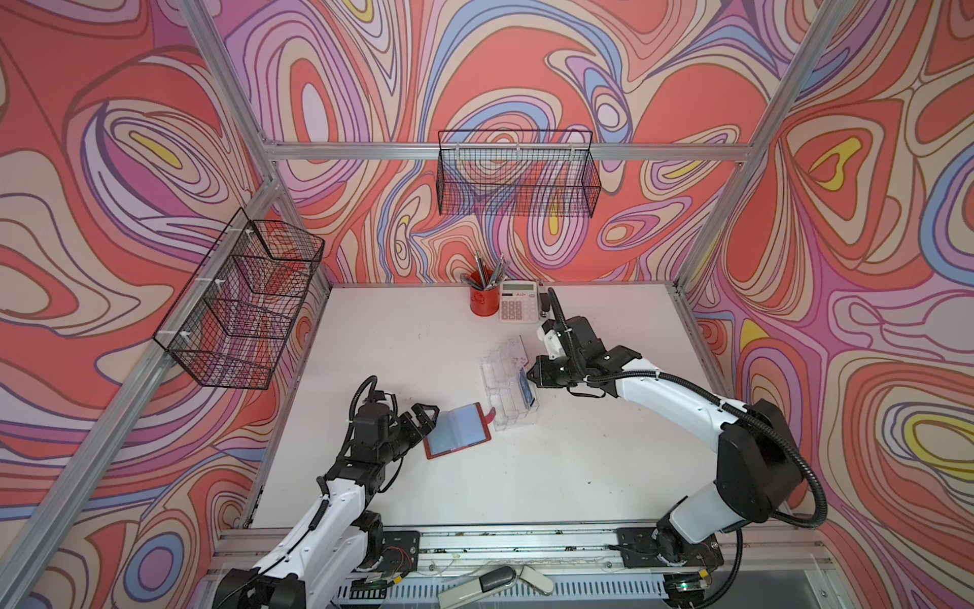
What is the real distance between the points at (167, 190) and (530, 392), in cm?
80.0
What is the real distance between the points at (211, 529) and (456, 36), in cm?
112.2
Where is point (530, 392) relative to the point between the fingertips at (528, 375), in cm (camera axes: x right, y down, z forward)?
0.2, 3.7, -1.6
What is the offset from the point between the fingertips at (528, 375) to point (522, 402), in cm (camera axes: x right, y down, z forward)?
-1.3, 6.9, 2.6
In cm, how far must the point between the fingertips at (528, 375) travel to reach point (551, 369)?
11.2
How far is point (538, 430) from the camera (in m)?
0.918
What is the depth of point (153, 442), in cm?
62.4
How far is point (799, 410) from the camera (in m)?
0.794
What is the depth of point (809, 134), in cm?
77.3
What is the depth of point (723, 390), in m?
1.042
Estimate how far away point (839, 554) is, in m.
0.722
